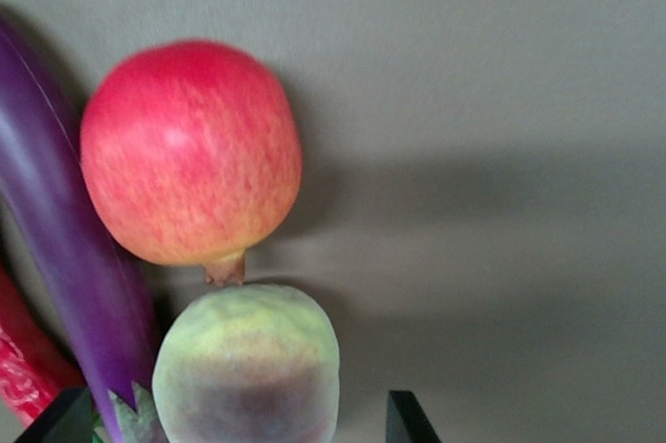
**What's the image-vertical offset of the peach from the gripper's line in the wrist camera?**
3 mm up

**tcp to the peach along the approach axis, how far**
5 mm

